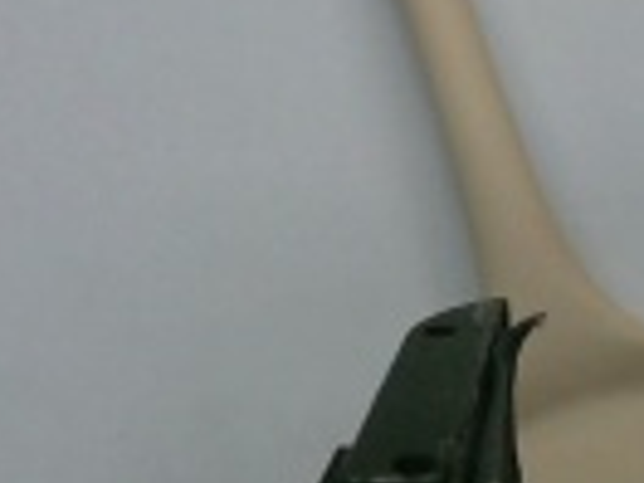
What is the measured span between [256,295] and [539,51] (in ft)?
0.244

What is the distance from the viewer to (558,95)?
8.05 inches

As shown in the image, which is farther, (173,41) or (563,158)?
(173,41)

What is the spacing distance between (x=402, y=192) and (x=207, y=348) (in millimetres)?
45

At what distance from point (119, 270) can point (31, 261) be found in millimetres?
18

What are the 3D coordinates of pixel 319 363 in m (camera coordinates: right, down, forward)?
(0.000, 0.021, 0.185)

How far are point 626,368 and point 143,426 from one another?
0.081 m

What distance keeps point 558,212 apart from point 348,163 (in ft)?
0.140

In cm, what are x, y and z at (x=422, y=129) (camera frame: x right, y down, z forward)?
(2.0, -2.2, 20.9)

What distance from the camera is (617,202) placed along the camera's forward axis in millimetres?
186

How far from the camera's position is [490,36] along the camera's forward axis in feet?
0.717

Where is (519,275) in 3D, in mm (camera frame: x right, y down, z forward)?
(34, 6, 182)

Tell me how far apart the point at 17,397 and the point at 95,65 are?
3.02 inches

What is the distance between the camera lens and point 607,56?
207mm

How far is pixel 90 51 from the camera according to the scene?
0.803ft

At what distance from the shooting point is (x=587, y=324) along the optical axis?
173 millimetres

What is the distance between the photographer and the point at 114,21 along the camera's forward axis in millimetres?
249

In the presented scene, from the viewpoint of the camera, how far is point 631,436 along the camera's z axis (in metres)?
0.161

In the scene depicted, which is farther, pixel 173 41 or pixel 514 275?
pixel 173 41

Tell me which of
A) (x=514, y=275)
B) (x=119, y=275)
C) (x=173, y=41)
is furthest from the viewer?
(x=173, y=41)

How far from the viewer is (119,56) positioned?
24.2 centimetres

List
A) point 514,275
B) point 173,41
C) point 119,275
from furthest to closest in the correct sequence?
point 173,41, point 119,275, point 514,275
